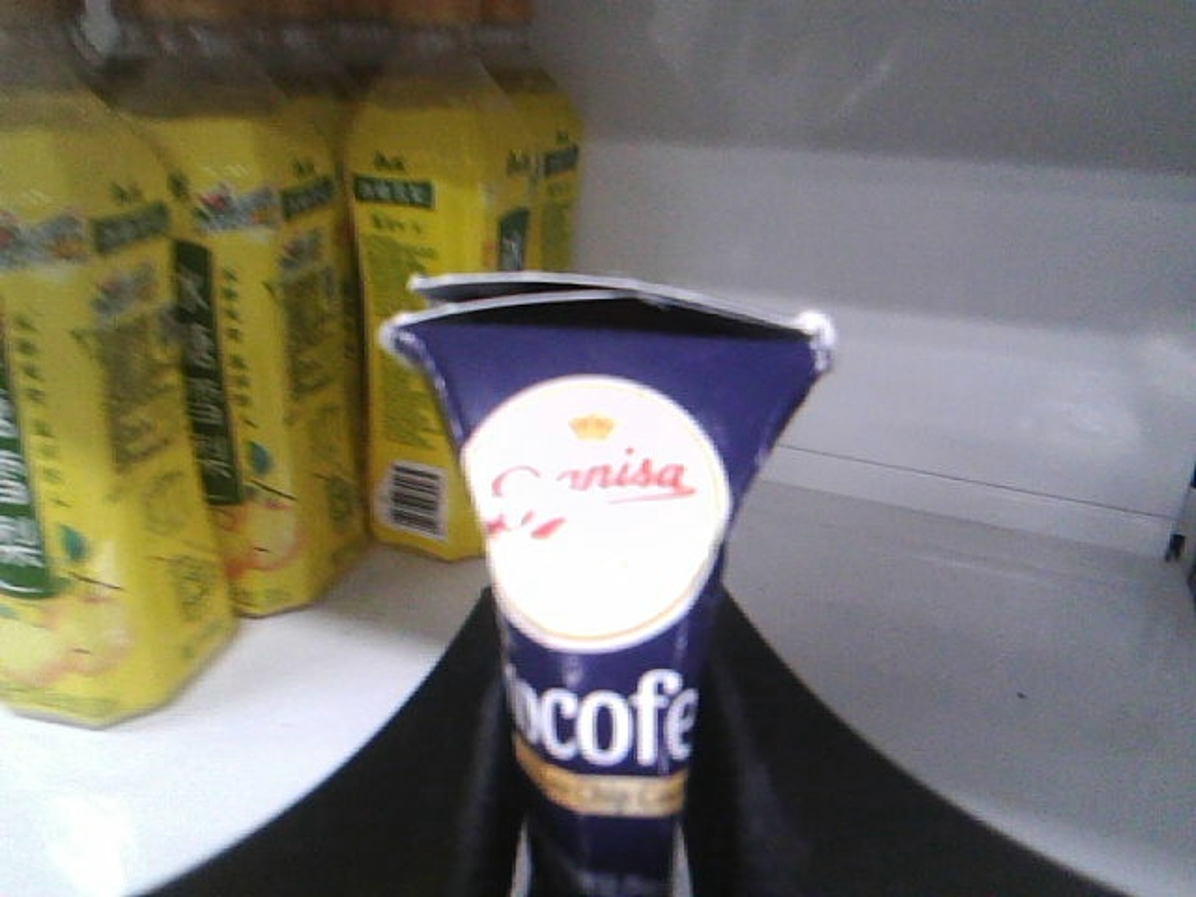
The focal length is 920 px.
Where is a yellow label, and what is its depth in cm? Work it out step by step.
Pixel: (114, 589)
Endpoints: (117, 126), (117, 718)
Apparent size = 718 - 126 = 592 px
True size: about 17.0 cm
Depth = focal length * true size / apparent size = 920 * 17.0 / 592 = 26.4 cm
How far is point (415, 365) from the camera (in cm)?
8.3
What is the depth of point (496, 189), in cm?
32.1
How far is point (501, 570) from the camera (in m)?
0.074
